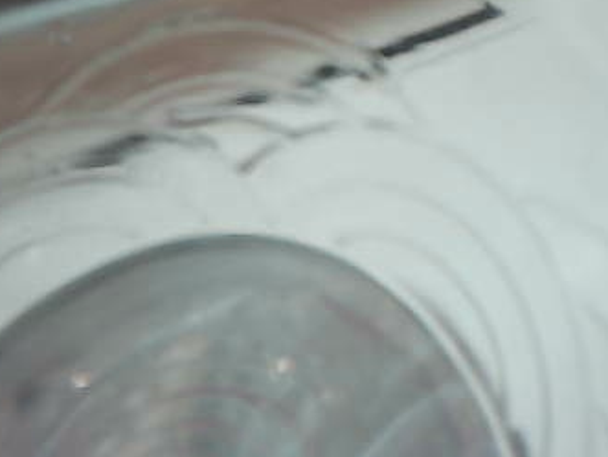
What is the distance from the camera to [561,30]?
0.453 m

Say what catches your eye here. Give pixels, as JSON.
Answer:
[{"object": "clear ribbed bottle", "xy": [225, 441]}]

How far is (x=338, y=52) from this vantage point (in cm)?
44.4

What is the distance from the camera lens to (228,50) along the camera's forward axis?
0.449 m

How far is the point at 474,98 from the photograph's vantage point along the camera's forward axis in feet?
1.330

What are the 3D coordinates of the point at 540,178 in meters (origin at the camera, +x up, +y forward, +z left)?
(0.021, 0.357, -0.102)

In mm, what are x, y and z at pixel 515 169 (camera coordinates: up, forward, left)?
(26, 363, -92)

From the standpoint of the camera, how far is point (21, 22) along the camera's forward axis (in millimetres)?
466

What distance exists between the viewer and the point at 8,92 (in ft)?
1.398

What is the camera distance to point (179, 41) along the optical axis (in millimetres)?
460

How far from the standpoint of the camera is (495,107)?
399 millimetres
